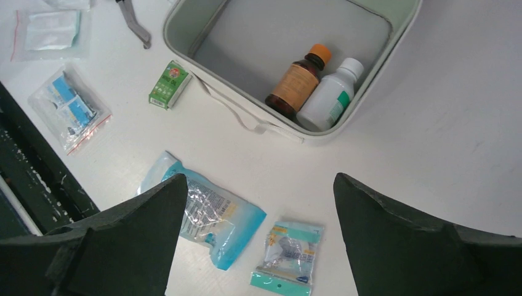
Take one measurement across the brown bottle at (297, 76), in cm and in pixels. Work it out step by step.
True size ≈ 4.0 cm
Endpoints: (288, 70), (314, 88)
Size in the image = √((314 − 288)² + (88 − 70)²) = 32 px
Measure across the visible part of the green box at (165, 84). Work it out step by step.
True size ≈ 3.7 cm
Endpoints: (158, 80), (179, 94)
Size in the image = √((179 − 158)² + (94 − 80)²) = 25 px
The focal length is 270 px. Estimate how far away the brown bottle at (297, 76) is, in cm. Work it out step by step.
Depth = focal length × true size ÷ size in the image = 270 × 4.0 ÷ 32 = 33.8 cm
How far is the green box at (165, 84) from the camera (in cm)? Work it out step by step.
Depth = focal length × true size ÷ size in the image = 270 × 3.7 ÷ 25 = 40.0 cm
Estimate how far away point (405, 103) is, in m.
0.35
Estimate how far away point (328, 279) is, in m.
0.34
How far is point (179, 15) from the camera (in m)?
0.33
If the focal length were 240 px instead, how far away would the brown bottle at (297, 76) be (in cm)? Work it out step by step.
Depth = focal length × true size ÷ size in the image = 240 × 4.0 ÷ 32 = 30.0 cm
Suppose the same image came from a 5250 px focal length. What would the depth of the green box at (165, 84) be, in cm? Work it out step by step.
Depth = focal length × true size ÷ size in the image = 5250 × 3.7 ÷ 25 = 777.0 cm
